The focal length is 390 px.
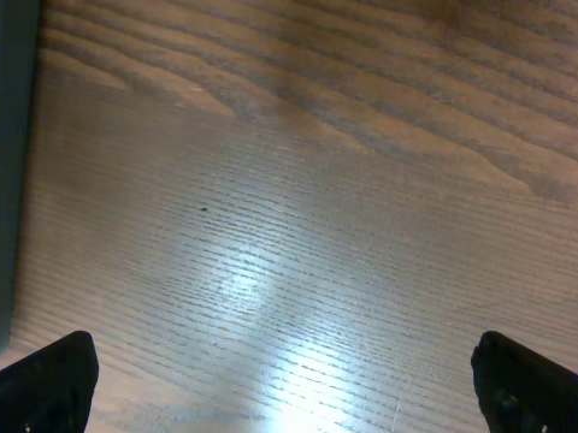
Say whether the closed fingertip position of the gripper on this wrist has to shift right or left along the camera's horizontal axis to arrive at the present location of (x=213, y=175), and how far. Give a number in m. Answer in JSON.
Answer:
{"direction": "left", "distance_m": 0.040}

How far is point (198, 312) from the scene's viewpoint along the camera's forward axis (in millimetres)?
243

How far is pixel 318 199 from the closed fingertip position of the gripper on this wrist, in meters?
0.132

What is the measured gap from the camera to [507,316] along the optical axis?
0.224m

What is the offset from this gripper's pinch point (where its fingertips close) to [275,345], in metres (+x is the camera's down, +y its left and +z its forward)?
(0.047, 0.006, 0.148)

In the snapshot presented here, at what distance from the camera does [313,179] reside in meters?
0.216

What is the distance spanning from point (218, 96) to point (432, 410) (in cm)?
22.8

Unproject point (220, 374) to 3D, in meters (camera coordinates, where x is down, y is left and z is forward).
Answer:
(0.103, 0.044, 0.252)

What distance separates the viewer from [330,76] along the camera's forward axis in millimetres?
202

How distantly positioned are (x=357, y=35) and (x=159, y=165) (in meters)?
0.127

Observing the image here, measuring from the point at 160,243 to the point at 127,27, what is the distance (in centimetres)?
12.1

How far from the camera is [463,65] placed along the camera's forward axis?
19.5cm

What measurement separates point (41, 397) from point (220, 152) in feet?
0.519

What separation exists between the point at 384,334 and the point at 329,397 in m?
0.056

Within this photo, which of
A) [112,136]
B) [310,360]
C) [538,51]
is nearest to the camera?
[538,51]

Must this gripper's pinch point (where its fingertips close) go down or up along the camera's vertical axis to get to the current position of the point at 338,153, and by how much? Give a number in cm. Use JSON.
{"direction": "up", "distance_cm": 6.8}

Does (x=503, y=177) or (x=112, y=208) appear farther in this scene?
(x=112, y=208)

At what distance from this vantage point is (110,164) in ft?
0.737

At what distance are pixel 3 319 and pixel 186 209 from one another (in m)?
0.142

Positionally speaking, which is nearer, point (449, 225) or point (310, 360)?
point (449, 225)

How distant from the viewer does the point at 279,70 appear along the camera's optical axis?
8.01 inches

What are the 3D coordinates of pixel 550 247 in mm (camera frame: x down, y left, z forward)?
(17, -141, 212)

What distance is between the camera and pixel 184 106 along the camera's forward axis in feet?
0.697

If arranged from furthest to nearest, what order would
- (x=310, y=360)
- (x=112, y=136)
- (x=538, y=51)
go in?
1. (x=310, y=360)
2. (x=112, y=136)
3. (x=538, y=51)

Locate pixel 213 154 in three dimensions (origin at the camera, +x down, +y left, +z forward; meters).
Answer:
(-0.035, 0.042, 0.217)

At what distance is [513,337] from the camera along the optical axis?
226mm

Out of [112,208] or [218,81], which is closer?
[218,81]
